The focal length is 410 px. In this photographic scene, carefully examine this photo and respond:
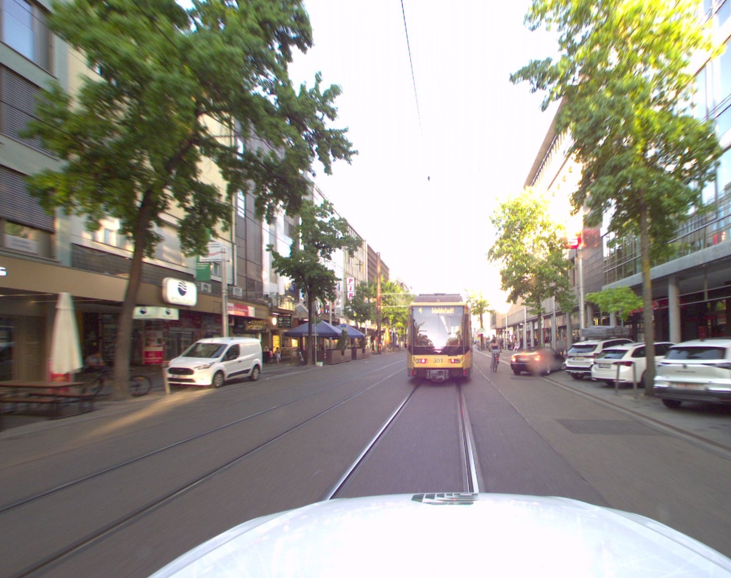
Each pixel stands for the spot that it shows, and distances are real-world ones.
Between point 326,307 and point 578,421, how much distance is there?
31.6 meters

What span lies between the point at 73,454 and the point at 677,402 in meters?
11.4

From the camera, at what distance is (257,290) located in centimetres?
3105

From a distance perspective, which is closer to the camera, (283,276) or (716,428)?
(716,428)

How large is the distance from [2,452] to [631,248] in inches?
1113

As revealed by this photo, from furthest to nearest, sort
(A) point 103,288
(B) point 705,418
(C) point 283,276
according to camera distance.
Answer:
(C) point 283,276, (A) point 103,288, (B) point 705,418

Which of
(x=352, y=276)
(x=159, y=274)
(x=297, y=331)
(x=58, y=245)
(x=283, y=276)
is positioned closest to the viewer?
(x=58, y=245)

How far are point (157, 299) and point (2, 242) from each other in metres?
4.30

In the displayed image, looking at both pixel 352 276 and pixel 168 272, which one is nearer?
pixel 168 272

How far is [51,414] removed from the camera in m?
10.0

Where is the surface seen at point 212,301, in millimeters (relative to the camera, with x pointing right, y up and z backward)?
(-6969, -721, -20923)

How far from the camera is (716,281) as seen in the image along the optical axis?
51.8 ft

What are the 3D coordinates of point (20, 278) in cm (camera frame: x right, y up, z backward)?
(-875, 15, -1254)

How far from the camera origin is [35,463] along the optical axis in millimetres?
6167

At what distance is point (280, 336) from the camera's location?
3388cm

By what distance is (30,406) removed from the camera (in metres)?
11.5

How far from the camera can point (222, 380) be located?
1599 centimetres

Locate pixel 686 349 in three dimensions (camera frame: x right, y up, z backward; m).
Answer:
(6.85, -1.21, -7.53)

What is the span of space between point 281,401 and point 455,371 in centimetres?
610

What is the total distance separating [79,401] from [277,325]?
2101 centimetres

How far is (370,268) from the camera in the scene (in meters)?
70.7

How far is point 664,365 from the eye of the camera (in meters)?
7.75

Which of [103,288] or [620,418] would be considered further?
[103,288]
